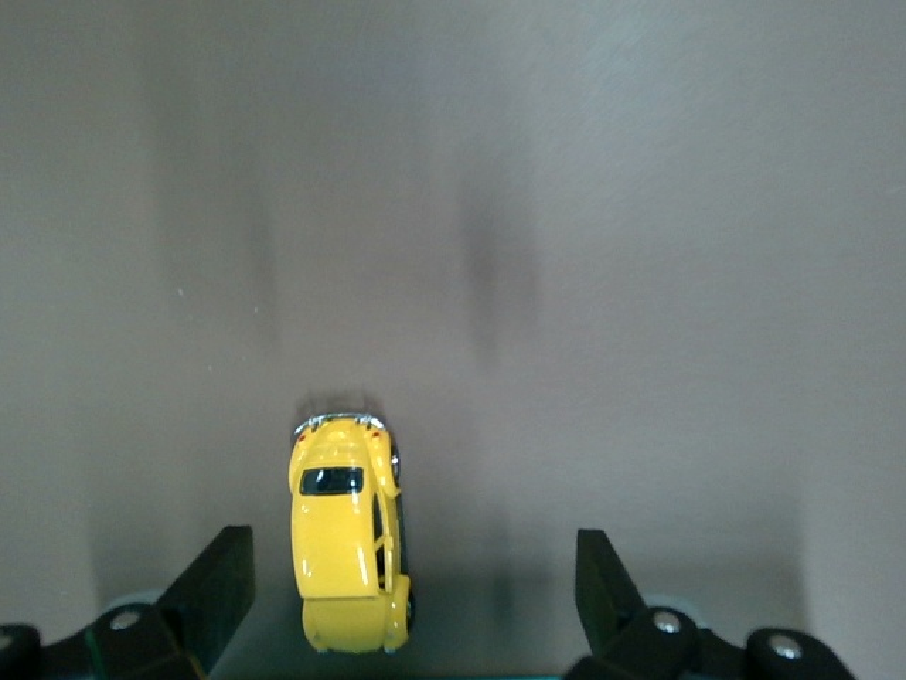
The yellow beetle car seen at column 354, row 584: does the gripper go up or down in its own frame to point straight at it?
Down
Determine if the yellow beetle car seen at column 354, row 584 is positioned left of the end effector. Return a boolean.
True
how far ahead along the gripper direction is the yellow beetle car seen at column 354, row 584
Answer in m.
0.048 m
